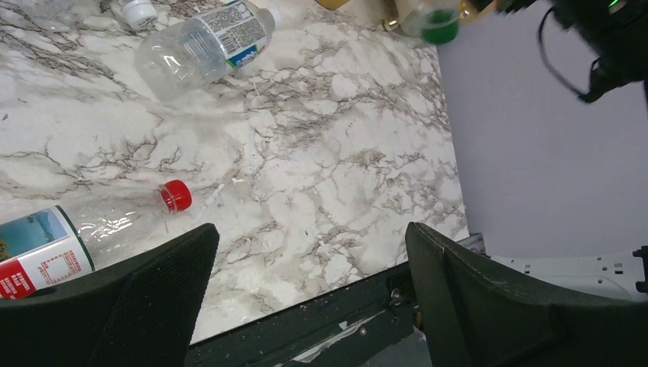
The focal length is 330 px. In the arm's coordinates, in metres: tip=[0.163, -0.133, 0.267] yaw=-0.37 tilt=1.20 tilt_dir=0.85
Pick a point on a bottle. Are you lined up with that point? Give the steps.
Bottle: pixel (66, 241)
Spot straight below the gripper: (150, 241)
Gap right in the picture ≈ -0.074 m
Gap up in the picture ≈ -0.003 m
Picture right, in the arm's axes = (cos(yaw), sin(yaw)) = (cos(-0.37), sin(-0.37)) = (0.932, -0.362)
Picture up, in the arm's axes = (-sin(yaw), cos(yaw)) = (0.362, 0.932)
Move = gap right × picture right + gap up × picture up = -0.074 × (0.932, -0.362) + (-0.003) × (0.362, 0.932) = (-0.070, 0.024) m
Goal = tip + move = (0.163, -0.133) + (-0.070, 0.024) = (0.093, -0.109) m
Distance to move = √((-0.070)² + 0.024²) = 0.074 m
Lined up (within 0.02 m)? 0.074 ≥ 0.02, so no
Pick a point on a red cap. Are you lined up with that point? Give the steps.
Red cap: pixel (174, 190)
Spot straight below the gripper: (150, 241)
Gap right in the picture ≈ 0.007 m
Gap up in the picture ≈ 0.049 m
Picture right, in the arm's axes = (cos(yaw), sin(yaw)) = (cos(-0.37), sin(-0.37)) = (0.932, -0.362)
Picture up, in the arm's axes = (-sin(yaw), cos(yaw)) = (0.362, 0.932)
Move = gap right × picture right + gap up × picture up = 0.007 × (0.932, -0.362) + 0.049 × (0.362, 0.932) = (0.024, 0.043) m
Goal = tip + move = (0.163, -0.133) + (0.024, 0.043) = (0.187, -0.090) m
Distance to move = √(0.024² + 0.043²) = 0.049 m
Lined up (within 0.02 m)? 0.049 ≥ 0.02, so no
